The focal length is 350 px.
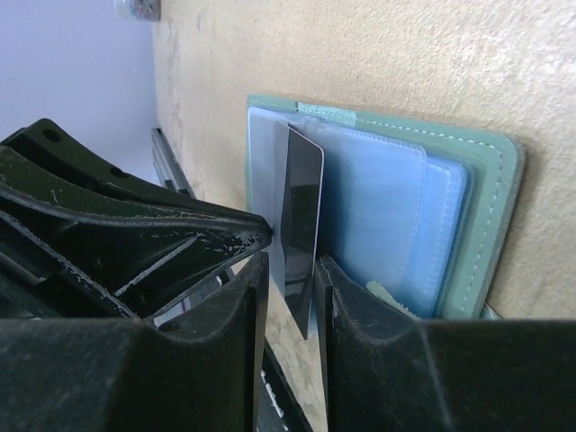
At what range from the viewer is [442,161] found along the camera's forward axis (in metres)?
0.088

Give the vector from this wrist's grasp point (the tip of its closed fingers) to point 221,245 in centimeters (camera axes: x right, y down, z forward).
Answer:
(-3.5, -0.4, 2.6)

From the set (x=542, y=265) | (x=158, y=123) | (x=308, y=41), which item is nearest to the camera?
(x=542, y=265)

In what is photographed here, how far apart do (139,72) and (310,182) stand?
0.612 m

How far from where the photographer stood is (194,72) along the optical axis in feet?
1.112

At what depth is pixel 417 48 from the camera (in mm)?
98

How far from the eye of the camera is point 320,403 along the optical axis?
0.590 feet

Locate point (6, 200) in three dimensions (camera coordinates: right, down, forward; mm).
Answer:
(-113, -8, 137)

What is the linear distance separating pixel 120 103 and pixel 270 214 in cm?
58.0

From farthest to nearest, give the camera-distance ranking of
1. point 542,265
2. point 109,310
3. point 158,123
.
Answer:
1. point 158,123
2. point 109,310
3. point 542,265

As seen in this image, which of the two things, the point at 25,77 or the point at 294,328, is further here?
the point at 25,77

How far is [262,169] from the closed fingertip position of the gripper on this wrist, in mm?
55

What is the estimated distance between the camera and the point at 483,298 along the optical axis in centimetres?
8.6

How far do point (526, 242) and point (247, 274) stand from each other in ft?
0.250

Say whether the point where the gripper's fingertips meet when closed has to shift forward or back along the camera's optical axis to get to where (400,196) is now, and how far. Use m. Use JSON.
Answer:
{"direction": "back", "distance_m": 0.048}

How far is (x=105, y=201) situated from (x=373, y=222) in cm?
11.7

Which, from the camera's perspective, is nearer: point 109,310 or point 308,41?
point 308,41

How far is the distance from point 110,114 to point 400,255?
2.202 feet

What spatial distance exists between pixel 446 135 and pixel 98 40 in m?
0.659

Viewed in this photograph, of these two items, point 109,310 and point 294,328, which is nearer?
point 109,310

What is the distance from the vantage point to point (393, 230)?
0.106 m

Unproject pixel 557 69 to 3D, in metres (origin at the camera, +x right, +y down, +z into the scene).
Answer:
(0.051, -0.029, 0.068)

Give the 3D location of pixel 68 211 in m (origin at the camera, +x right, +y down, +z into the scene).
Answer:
(-0.092, -0.004, 0.143)

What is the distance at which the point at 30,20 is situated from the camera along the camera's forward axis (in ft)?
1.726

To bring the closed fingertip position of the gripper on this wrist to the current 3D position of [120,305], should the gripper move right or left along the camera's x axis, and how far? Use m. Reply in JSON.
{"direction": "left", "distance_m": 0.084}

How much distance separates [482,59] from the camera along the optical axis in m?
0.082

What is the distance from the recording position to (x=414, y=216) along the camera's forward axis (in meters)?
0.098
